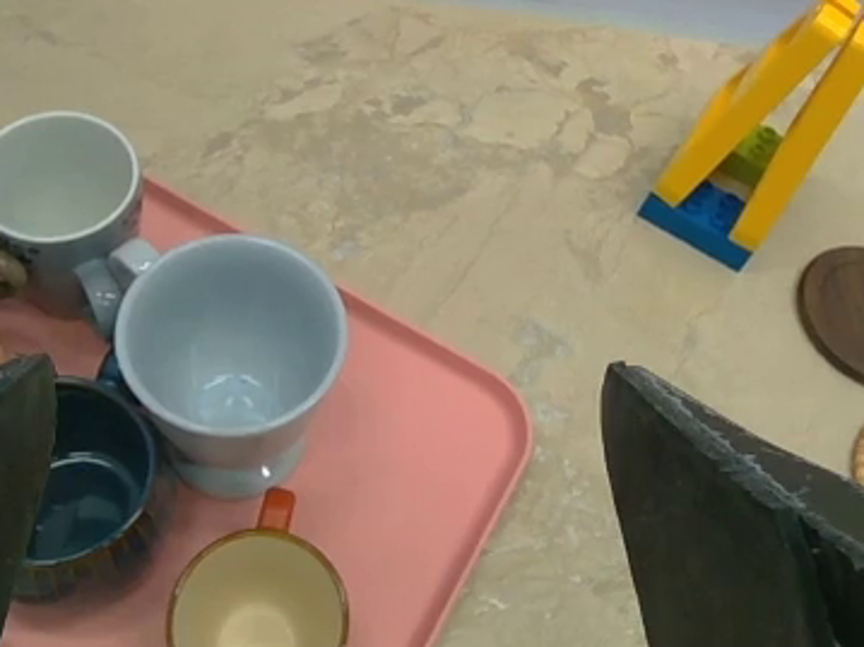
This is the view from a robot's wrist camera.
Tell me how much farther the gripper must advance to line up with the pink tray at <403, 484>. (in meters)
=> Roughly 0.116 m.
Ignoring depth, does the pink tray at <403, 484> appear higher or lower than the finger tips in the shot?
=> The pink tray at <403, 484> is lower in the shot.
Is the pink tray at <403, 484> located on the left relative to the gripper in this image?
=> nope
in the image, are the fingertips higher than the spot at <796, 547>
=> Yep.
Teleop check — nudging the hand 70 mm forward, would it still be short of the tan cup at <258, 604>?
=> nope
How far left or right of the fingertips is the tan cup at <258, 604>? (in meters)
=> My estimate is 0.036 m to the left.
